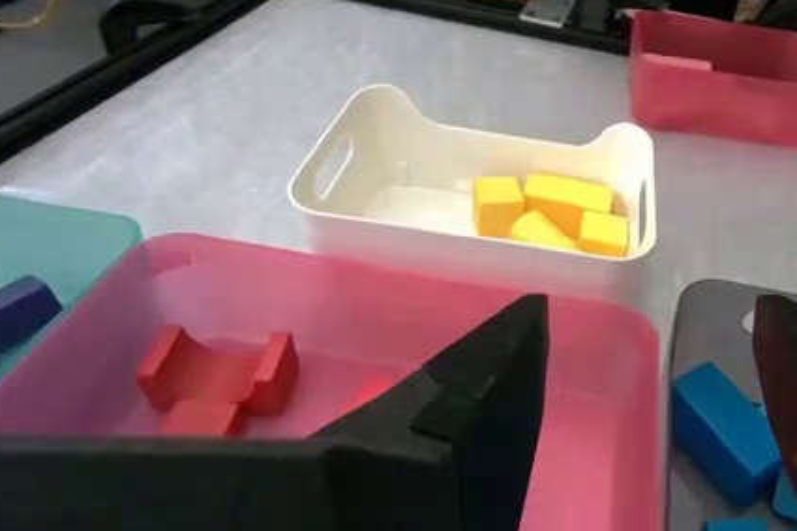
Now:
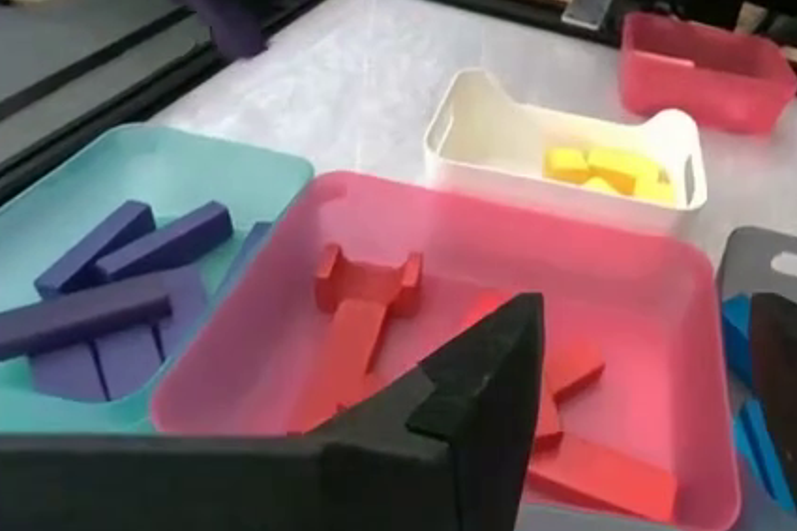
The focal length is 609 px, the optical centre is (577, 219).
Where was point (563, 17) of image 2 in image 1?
[522, 16]
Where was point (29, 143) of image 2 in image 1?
out of view
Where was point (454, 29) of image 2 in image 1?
[396, 36]
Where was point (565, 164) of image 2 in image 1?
[494, 197]
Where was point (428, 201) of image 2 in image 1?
[296, 265]
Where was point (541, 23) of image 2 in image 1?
[497, 24]
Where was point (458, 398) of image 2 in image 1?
on the gripper
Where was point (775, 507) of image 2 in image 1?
out of view
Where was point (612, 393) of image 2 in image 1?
[533, 509]
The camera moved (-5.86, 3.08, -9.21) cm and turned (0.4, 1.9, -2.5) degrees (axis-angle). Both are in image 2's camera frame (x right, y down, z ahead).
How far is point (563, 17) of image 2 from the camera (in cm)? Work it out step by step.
Same point in image 1: (522, 16)
Lens distortion: small
Without the rotation = (522, 16) rotated by (-0.4, -1.9, 2.5) degrees = (511, 17)
Shift in x = 511 - 563 = -52 px
Pixels from centre = 511 - 577 = -66 px
Depth = (focal length · move right - pixels from centre · move ahead) / shift = (609 · (-5.86) - (-66) · (-9.21)) / (-52) = (-3568.74 - 607.86) / (-52) = -4176.6 / (-52) = 80.3 cm
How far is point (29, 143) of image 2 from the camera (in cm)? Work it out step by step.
Same point in image 1: out of view, so can't triangulate
Estimated depth ≈ 42.2 cm
